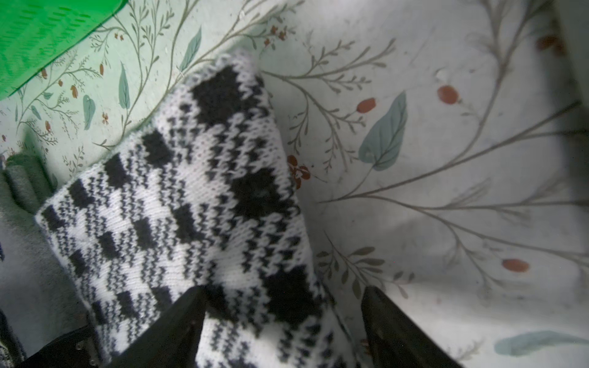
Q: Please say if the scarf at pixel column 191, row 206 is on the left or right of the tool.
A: Should be left.
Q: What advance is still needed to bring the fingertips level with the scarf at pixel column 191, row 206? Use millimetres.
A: About 18 millimetres, forward only.
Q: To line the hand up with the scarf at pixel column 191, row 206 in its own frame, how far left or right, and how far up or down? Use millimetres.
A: Move 45 millimetres left and 35 millimetres up.
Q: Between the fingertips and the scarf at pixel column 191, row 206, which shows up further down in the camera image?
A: In the camera image, the fingertips appear further down.
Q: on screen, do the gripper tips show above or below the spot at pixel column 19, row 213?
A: In the photo, the gripper tips are below the spot at pixel column 19, row 213.
